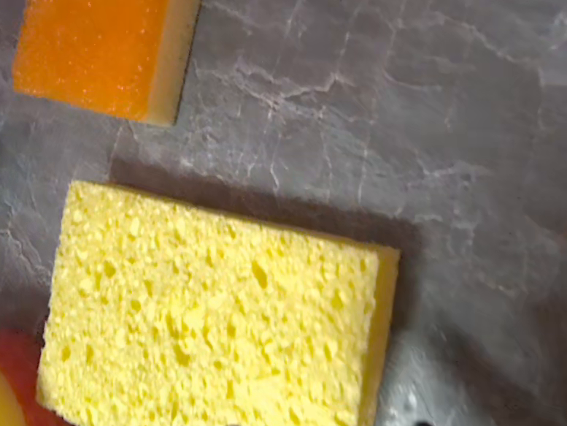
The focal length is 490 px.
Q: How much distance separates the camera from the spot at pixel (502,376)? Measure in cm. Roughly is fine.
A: 12cm
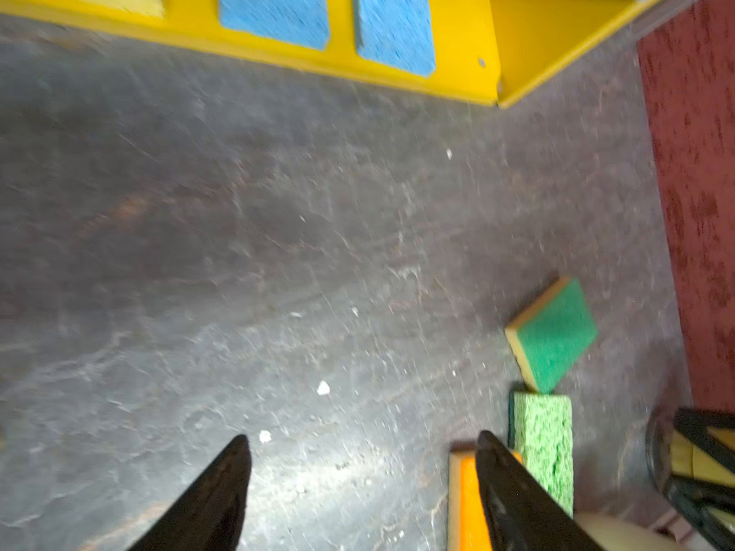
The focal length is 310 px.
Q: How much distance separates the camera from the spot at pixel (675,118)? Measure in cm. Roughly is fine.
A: 55cm
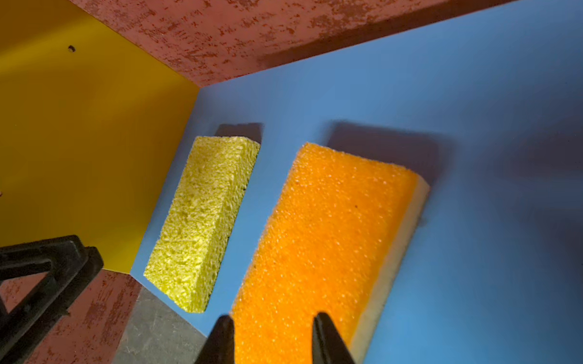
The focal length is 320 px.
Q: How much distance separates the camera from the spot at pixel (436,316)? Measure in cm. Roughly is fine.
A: 14cm
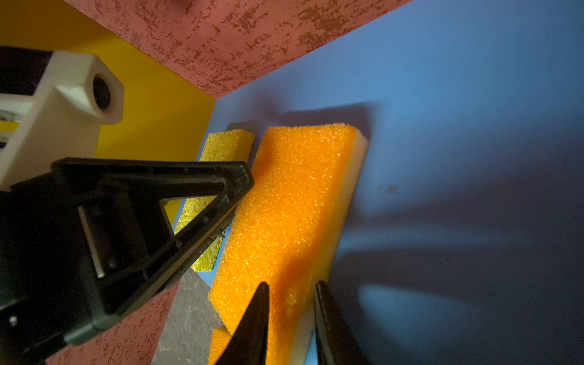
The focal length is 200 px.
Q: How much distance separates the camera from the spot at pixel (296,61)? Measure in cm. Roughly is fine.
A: 19cm
